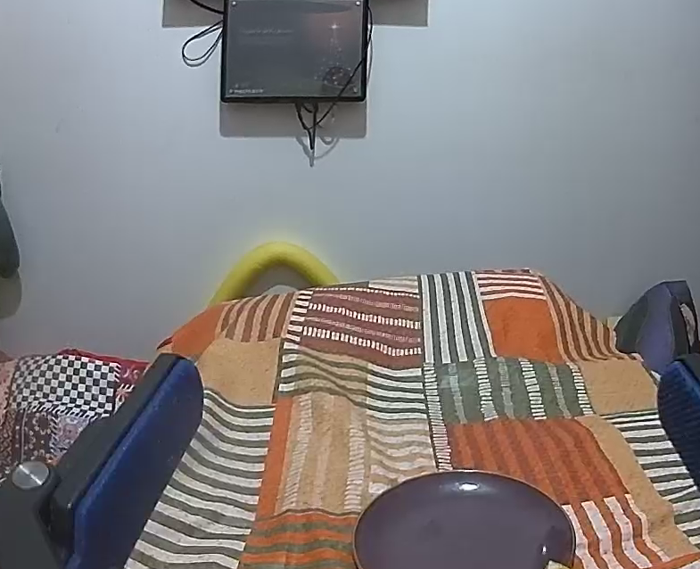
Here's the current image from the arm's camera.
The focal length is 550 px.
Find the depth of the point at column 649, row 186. The depth of the point at column 649, row 186 is 160.6 centimeters.
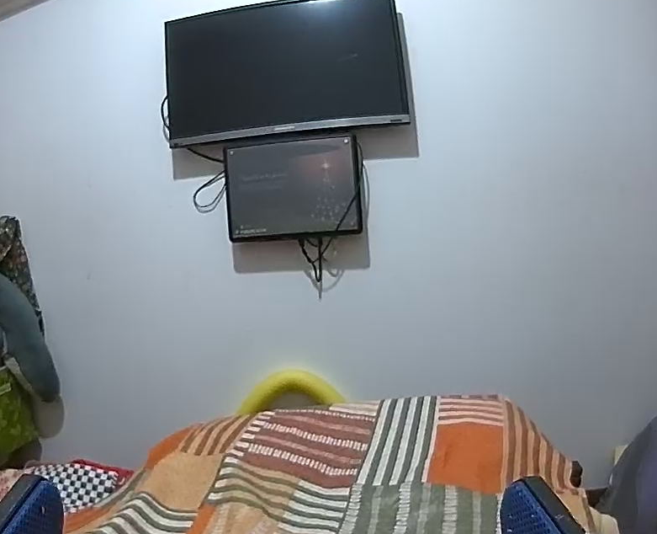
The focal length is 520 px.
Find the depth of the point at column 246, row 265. The depth of the point at column 246, row 265 is 158.1 centimeters.
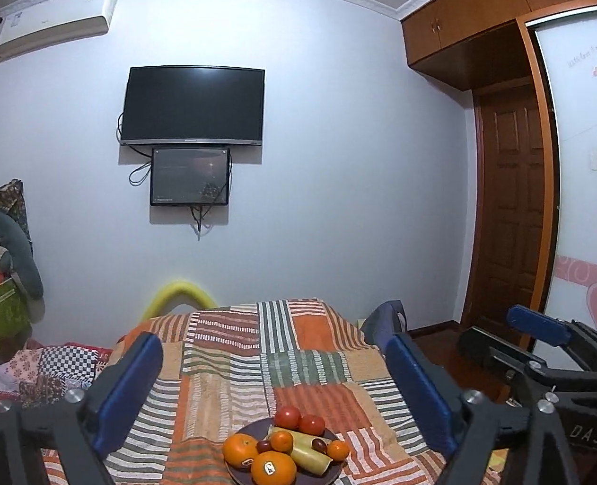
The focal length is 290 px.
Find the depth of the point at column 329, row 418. The depth of the point at column 329, row 418 is 48.3 centimeters.
